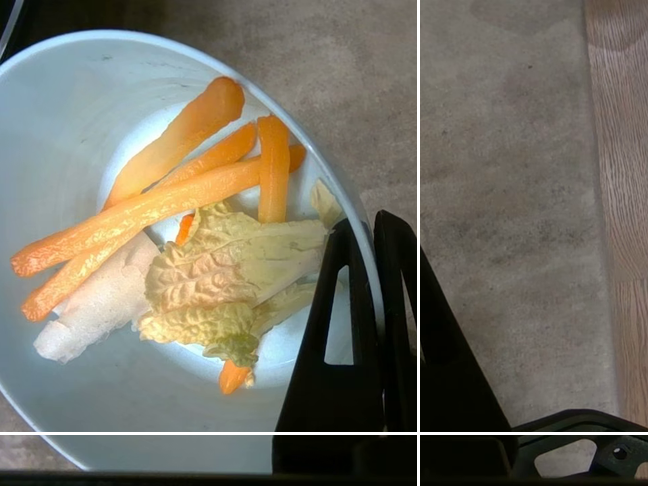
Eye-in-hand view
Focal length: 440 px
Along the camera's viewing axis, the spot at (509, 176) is 723 millimeters out.
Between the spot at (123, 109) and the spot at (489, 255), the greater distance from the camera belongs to the spot at (489, 255).
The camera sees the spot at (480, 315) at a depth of 782 millimeters.
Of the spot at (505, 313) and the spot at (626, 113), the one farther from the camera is the spot at (505, 313).
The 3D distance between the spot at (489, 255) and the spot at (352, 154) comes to 299 millimeters.
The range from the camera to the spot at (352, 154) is 750 millimeters.
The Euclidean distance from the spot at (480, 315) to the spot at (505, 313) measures 44 millimeters.
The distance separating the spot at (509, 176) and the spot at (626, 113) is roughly 189 millimeters.
